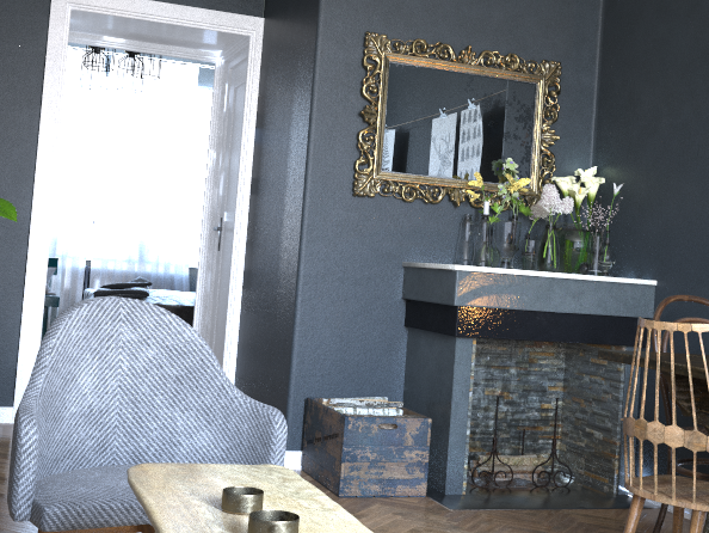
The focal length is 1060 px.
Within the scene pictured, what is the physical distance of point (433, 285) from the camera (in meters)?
4.66

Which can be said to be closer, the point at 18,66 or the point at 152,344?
the point at 152,344

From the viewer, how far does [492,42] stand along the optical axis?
5129mm

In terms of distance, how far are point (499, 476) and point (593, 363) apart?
0.71 m

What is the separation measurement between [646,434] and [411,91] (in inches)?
97.8

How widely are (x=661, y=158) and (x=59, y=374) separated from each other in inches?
125

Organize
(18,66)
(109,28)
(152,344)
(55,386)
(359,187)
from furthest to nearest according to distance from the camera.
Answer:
(109,28), (18,66), (359,187), (152,344), (55,386)

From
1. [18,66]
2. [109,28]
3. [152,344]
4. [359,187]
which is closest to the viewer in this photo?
[152,344]

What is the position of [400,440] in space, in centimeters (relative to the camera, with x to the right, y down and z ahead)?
(19, 71, 439)

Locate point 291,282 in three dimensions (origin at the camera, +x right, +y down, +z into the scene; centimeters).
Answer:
(-29, 7, 493)

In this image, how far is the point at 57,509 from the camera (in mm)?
2195

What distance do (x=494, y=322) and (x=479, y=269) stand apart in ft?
0.80

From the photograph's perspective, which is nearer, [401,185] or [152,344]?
[152,344]

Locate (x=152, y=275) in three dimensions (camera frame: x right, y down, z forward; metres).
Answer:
(-1.94, 0.08, 10.23)

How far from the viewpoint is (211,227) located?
6767 millimetres

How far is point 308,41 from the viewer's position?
16.3ft

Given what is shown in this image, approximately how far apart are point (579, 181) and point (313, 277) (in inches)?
55.2

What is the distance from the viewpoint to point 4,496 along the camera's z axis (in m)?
3.95

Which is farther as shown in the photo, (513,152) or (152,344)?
(513,152)

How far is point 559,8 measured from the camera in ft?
17.2

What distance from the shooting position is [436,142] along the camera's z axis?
5.02m

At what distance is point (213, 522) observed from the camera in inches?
61.8

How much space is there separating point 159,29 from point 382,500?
323 centimetres
